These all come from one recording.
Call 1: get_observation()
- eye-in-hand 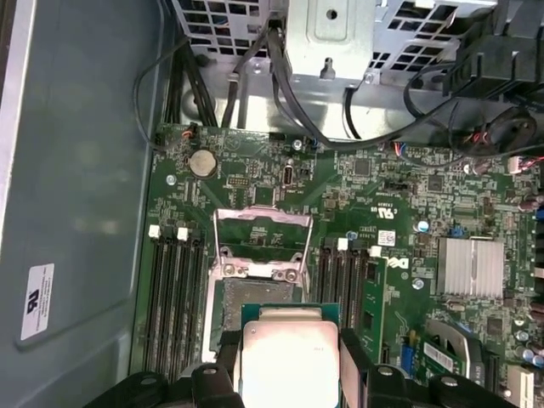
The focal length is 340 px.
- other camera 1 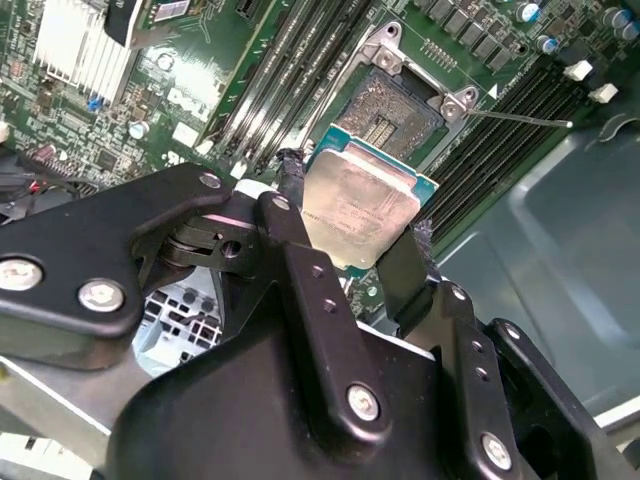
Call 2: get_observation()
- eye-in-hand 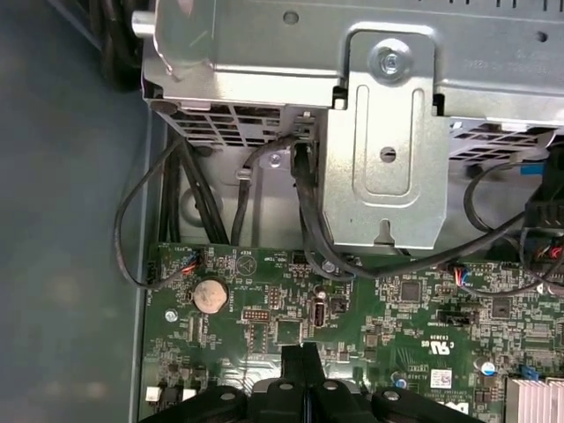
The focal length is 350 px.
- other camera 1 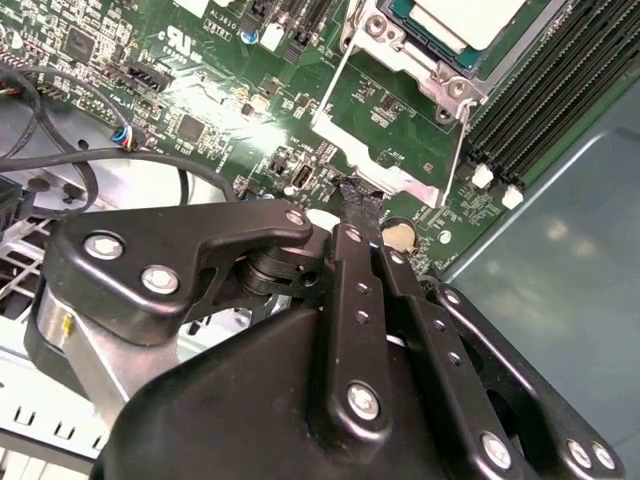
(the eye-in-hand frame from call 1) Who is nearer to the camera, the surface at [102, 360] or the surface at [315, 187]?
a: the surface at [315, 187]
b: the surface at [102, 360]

b

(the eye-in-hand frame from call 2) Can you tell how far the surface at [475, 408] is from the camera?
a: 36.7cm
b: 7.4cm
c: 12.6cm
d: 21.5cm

d

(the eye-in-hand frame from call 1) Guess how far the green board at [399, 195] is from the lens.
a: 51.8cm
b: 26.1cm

b

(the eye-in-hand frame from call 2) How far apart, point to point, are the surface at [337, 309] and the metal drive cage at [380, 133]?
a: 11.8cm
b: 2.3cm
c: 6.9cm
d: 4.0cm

a

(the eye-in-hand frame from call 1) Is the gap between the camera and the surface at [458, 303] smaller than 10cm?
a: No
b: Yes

a

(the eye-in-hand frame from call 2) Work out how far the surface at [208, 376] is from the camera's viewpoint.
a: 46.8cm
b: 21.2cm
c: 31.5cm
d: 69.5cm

b

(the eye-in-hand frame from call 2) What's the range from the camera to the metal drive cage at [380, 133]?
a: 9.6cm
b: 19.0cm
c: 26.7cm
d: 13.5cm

d

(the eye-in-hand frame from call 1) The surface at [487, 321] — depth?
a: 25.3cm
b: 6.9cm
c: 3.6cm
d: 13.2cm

a

